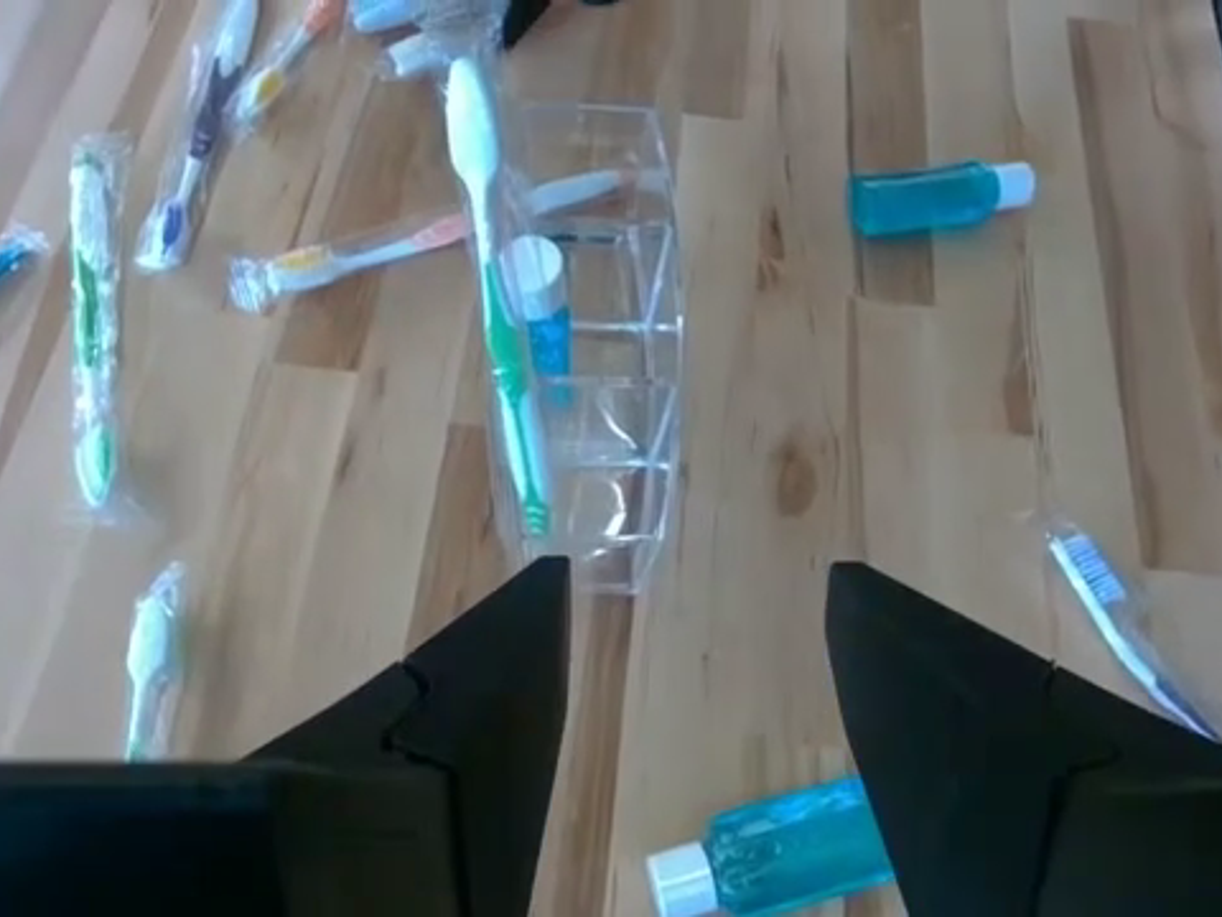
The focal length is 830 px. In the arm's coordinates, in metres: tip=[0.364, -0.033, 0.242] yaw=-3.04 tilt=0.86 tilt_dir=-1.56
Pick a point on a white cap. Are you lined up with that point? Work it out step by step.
White cap: pixel (678, 867)
Spot straight below the gripper: (593, 811)
Offset right in the image ≈ 0.029 m
Offset up in the image ≈ -0.020 m
Image right, in the arm's axes = (cos(yaw), sin(yaw)) = (cos(-3.04), sin(-3.04)) = (-0.995, -0.101)
Image up, in the arm's axes = (-sin(yaw), cos(yaw)) = (0.101, -0.995)
Move = offset right * image right + offset up * image up = 0.029 * (-0.995, -0.101) + (-0.020) * (0.101, -0.995) = (-0.031, 0.017) m
Target = tip + move = (0.364, -0.033) + (-0.031, 0.017) = (0.333, -0.016) m
Length of the move = sqrt((-0.031)^2 + 0.017^2) = 0.035 m
Lined up (within 0.02 m)? 0.035 >= 0.02, so no
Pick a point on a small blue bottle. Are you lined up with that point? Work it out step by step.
Small blue bottle: pixel (938, 199)
Spot straight below the gripper: (593, 811)
Offset right in the image ≈ 0.164 m
Offset up in the image ≈ 0.275 m
Image right, in the arm's axes = (cos(yaw), sin(yaw)) = (cos(-3.04), sin(-3.04)) = (-0.995, -0.101)
Image up, in the arm's axes = (-sin(yaw), cos(yaw)) = (0.101, -0.995)
Move = offset right * image right + offset up * image up = 0.164 * (-0.995, -0.101) + 0.275 * (0.101, -0.995) = (-0.135, -0.290) m
Target = tip + move = (0.364, -0.033) + (-0.135, -0.290) = (0.229, -0.323) m
Length of the move = sqrt((-0.135)^2 + (-0.290)^2) = 0.320 m
Lined up (within 0.02 m)? 0.320 >= 0.02, so no
